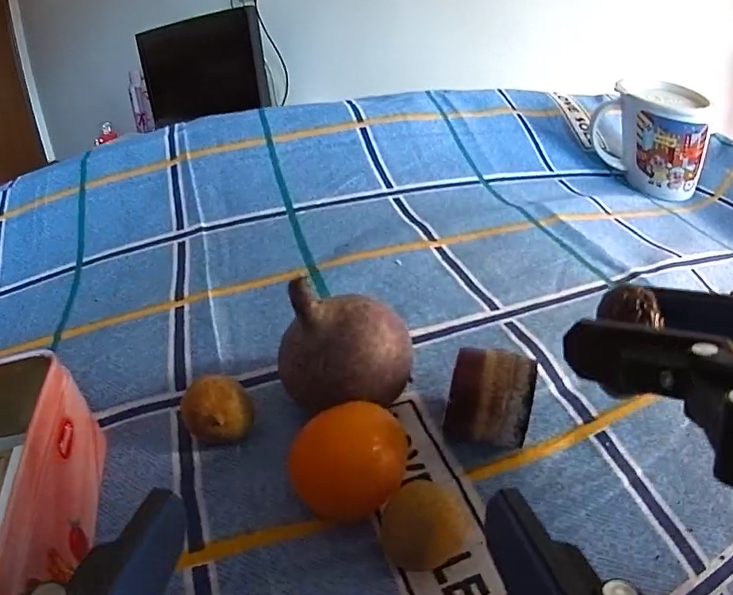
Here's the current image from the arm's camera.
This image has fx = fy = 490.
Query: I want the one farther from the camera, pixel (158,461) or pixel (732,406).
Result: pixel (158,461)
Query: How far back from the lens is pixel (119,8)?
Result: around 1995 millimeters
Query: Which lies at the greater depth: pixel (271,425) or pixel (11,131)?
Result: pixel (11,131)
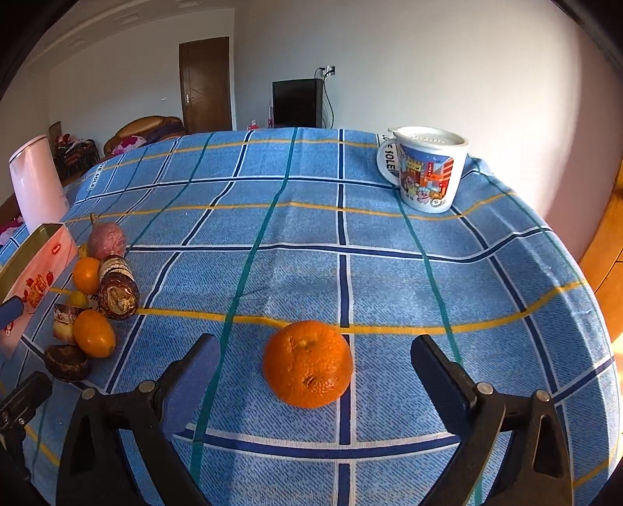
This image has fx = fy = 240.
Query: I want the one farther from the camera, pixel (109,284) or pixel (241,238).
Result: pixel (241,238)
Query: How far back from the lens is pixel (354,70)?
Result: around 1071 millimeters
Query: Which lies at the greater depth: pixel (453,121) or pixel (240,91)?
Result: pixel (240,91)
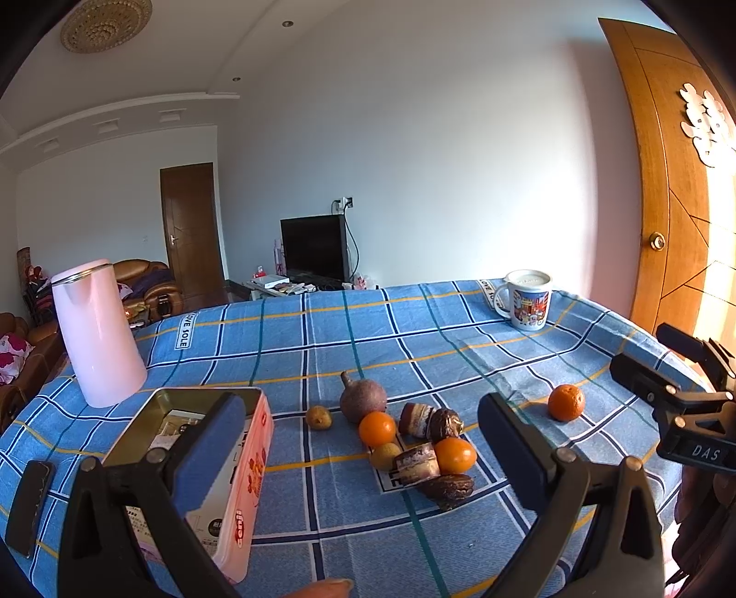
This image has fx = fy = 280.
Query: I want the one farther from the camera, pixel (423,186) or pixel (320,298).
Result: pixel (423,186)
Query: How far back from the lens is pixel (241,92)?
Result: around 2526 millimeters
Query: Which lies at the greater depth: pixel (163,121) or pixel (387,446)?
Result: pixel (163,121)
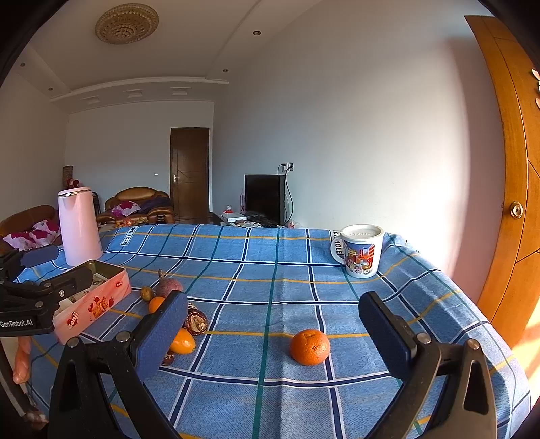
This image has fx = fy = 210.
Query: I want the one farther from the camera, pixel (223,163) or pixel (114,310).
Result: pixel (223,163)
Query: How far back from the lens is pixel (179,233)?
Result: around 550 millimeters
Query: Which lies at the greater depth: pixel (280,186) or pixel (138,330)?
Result: pixel (280,186)
